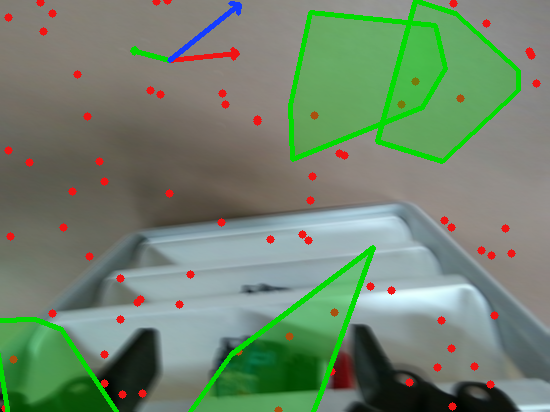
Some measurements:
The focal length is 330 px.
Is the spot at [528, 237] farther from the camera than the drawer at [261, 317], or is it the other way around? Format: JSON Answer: {"answer": "spot at [528, 237]"}
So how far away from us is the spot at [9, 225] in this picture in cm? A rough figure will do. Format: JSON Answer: {"answer_cm": 36}
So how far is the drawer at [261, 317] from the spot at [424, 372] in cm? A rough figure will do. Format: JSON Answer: {"answer_cm": 10}
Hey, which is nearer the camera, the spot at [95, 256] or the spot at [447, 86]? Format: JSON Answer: {"answer": "spot at [447, 86]"}
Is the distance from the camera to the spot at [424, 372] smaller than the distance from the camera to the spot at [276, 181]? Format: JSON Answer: {"answer": true}
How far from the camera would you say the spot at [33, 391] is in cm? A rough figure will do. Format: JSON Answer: {"answer_cm": 18}
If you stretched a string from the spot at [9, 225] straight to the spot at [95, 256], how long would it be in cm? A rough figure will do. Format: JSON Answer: {"answer_cm": 10}
